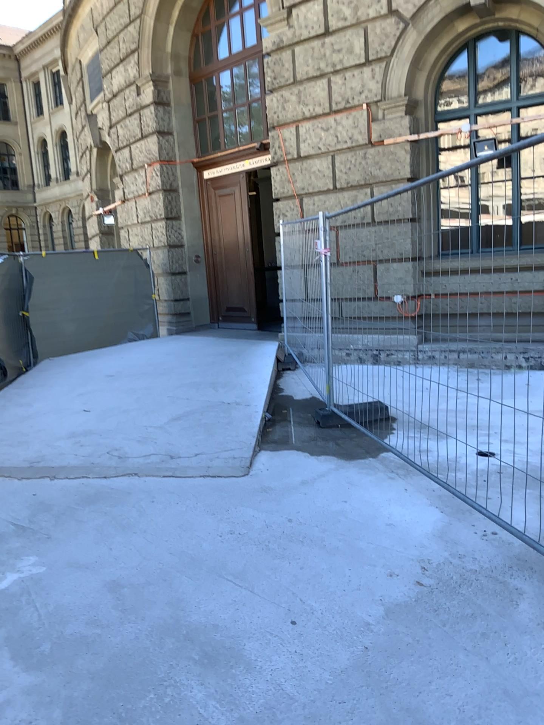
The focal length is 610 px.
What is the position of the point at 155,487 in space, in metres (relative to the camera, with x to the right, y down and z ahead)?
(-0.82, 0.89, 4.23)

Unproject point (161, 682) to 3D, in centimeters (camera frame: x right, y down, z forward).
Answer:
(-40, 115, 215)

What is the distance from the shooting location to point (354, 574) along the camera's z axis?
285cm

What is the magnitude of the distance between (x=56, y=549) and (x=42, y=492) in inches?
40.2

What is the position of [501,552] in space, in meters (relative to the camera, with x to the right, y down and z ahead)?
(1.14, 0.96, 3.02)

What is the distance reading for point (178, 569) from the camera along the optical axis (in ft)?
9.82

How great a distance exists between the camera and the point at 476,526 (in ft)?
11.0

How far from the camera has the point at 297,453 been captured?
486 centimetres

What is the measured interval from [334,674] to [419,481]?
85.3 inches

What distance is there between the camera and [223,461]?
15.3 feet

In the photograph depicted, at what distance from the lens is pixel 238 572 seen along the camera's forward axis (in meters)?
2.94

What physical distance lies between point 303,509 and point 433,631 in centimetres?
140

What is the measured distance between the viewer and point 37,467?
4.75 metres

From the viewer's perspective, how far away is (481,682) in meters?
2.09

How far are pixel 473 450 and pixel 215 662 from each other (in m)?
2.80

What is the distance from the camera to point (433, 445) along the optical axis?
15.7ft

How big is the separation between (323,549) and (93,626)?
119cm
